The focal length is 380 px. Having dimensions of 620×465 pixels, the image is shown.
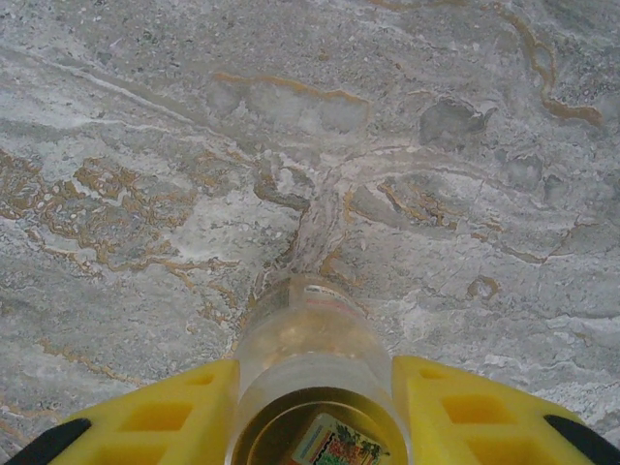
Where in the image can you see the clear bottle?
(307, 324)

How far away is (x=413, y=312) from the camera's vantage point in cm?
17.6

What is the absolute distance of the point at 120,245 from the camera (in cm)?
16.2

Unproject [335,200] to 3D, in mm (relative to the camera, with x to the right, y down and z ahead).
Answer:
(11, -15, 168)

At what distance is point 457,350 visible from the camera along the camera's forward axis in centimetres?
17.9

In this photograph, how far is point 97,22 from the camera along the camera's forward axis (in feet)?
0.505

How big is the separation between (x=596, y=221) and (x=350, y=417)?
0.559 ft

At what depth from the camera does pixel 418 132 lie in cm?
16.9

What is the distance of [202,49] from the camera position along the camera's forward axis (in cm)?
15.8

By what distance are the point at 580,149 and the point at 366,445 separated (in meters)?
0.173

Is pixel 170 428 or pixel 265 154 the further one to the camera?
pixel 265 154

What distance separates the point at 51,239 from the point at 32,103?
0.186ft

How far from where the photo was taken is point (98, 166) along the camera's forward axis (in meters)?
0.158

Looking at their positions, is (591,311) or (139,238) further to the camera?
(591,311)

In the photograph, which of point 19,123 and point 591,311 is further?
point 591,311

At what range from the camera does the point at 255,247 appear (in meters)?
0.167

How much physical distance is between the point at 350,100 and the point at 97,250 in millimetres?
127

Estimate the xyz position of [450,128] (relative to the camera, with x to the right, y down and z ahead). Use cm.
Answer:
(6.3, -4.7, 17.0)
